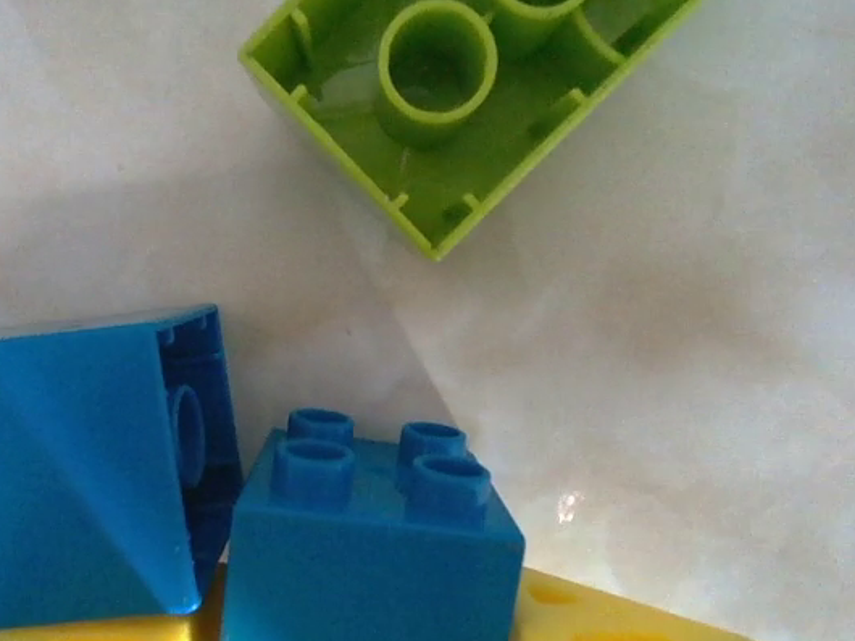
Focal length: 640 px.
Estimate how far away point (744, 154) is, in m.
0.092
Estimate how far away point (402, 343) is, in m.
0.096
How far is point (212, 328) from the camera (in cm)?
9.0
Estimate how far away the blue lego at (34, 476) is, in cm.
7.0
